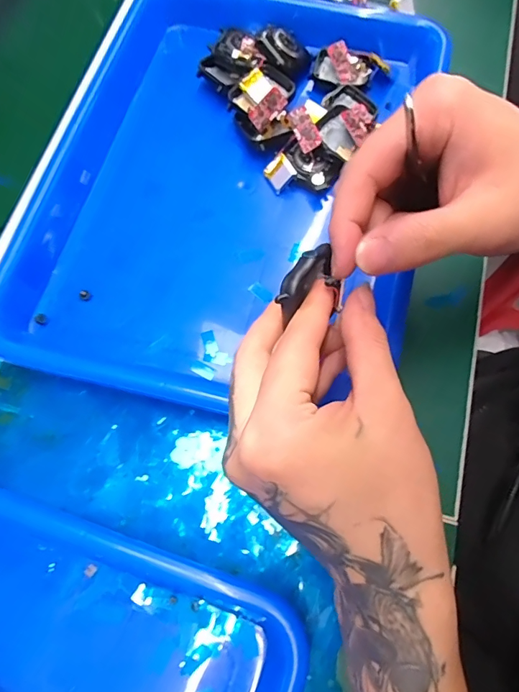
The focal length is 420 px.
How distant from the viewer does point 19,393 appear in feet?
0.912

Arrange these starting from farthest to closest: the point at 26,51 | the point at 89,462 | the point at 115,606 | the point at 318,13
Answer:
the point at 26,51, the point at 318,13, the point at 89,462, the point at 115,606

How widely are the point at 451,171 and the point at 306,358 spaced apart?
10.0 centimetres

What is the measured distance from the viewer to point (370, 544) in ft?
0.477

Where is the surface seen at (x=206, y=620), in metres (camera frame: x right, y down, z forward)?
(-0.028, 0.147, 0.220)

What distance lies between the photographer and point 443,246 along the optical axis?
17.2cm

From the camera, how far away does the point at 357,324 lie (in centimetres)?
17.8

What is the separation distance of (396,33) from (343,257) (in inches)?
10.64

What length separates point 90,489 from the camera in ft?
0.814

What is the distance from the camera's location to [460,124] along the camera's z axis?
0.168 meters

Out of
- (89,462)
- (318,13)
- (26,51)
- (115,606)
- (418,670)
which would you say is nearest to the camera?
(418,670)

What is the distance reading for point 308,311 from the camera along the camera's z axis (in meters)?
0.176

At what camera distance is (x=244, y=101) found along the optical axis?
0.326m

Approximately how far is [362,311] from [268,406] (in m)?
0.065

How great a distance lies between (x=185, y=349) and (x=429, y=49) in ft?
0.981

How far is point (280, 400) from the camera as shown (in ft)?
0.479

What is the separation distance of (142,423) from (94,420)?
0.031m

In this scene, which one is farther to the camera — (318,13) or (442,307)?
(318,13)

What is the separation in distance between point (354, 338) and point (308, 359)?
0.029 meters

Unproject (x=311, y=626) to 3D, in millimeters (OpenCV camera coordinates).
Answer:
(28, 151, 218)

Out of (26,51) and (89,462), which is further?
(26,51)

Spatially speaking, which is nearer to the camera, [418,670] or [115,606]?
[418,670]

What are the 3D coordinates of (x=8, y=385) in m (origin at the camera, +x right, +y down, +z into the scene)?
(-0.160, 0.027, 0.281)
